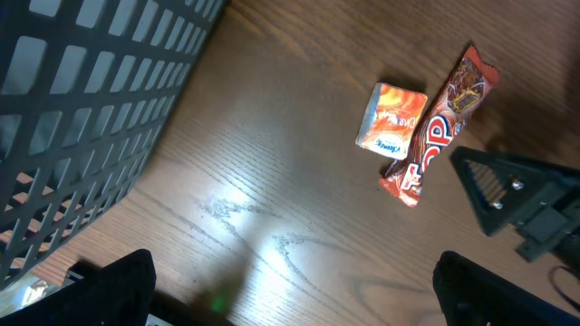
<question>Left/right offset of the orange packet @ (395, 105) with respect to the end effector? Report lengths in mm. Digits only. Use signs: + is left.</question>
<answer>-109</answer>
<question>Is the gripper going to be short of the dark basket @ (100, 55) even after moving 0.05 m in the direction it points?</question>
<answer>Yes</answer>
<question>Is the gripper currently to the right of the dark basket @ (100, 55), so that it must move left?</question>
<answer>Yes</answer>
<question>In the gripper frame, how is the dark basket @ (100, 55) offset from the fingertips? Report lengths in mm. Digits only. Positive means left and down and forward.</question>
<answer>108, -54, 103</answer>
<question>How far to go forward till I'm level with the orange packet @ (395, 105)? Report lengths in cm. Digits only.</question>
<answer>23.4</answer>
